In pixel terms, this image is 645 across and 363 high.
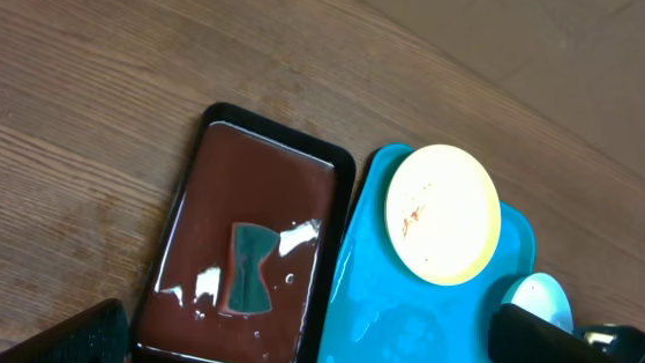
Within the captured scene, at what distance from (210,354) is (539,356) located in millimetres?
367

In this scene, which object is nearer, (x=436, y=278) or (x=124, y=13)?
(x=124, y=13)

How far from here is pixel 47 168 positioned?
1.161 feet

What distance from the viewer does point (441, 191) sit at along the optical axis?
0.540m

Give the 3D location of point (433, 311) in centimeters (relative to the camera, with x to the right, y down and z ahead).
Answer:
(14.7, 17.3, 49.9)

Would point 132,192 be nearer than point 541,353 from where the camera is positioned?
No

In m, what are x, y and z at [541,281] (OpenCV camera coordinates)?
(0.326, 0.149, 0.562)

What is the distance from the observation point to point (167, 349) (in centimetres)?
36.1

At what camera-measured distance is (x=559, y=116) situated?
0.682 meters

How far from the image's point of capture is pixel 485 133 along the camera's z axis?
614 millimetres

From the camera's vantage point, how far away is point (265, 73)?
47.5 cm

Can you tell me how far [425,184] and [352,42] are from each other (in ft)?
0.747

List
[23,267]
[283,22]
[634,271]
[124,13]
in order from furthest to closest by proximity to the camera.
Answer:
[634,271], [283,22], [124,13], [23,267]

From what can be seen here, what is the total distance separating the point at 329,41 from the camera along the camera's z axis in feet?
1.728

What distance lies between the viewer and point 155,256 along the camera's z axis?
37.2 centimetres

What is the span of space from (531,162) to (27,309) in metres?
0.715

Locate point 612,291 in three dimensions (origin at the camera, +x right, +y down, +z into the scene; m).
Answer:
(0.505, 0.193, 0.661)

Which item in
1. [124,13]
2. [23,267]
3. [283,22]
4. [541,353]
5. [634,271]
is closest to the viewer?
[541,353]

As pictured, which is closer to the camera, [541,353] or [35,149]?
[541,353]

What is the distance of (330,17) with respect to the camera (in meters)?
0.536

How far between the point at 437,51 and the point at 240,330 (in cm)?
50.6

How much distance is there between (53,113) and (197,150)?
14.4cm

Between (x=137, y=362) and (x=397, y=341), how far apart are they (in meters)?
0.298
